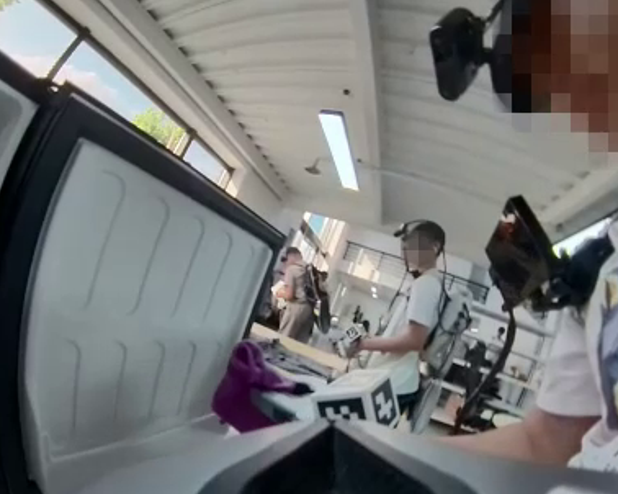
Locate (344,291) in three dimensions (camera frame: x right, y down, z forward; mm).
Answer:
(561, 708, 3870)

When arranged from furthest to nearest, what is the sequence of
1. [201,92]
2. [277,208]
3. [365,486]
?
1. [277,208]
2. [201,92]
3. [365,486]

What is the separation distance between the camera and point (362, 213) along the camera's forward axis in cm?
375.6

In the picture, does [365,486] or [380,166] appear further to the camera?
[380,166]

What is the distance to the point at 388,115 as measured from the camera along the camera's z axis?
206.8 centimetres

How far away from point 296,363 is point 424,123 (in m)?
2.143

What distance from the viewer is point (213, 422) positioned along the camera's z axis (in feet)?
1.229

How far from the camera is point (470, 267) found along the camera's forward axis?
11.373 feet

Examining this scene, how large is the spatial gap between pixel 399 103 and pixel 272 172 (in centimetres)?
246.9

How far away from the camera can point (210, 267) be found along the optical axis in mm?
351

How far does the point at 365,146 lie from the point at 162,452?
9.506 ft

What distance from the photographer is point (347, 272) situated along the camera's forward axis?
3.763 m

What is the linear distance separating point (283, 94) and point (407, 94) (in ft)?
3.878

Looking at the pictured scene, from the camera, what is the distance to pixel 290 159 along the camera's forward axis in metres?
3.572

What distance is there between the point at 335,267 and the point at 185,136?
8.981ft

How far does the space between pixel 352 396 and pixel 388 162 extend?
284.8cm

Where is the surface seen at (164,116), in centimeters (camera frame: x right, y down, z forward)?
(-161.2, -151.9, 255.2)

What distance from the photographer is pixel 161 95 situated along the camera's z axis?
7.787ft

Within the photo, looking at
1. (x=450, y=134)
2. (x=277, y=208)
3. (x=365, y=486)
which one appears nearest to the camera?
(x=365, y=486)

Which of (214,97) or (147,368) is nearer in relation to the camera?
(147,368)

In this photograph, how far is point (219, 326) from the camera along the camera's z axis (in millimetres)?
382

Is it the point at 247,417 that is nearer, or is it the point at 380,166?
the point at 247,417

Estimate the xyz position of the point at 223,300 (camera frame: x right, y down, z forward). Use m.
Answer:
(-0.139, 0.082, 0.382)
